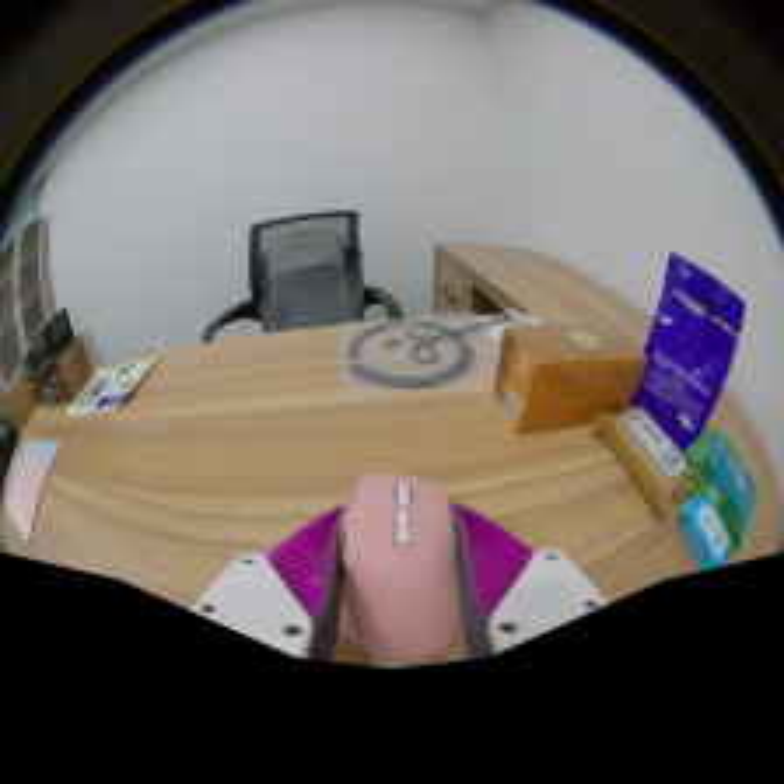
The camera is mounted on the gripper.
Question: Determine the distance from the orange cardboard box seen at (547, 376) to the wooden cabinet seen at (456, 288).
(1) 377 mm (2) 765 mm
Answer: 2

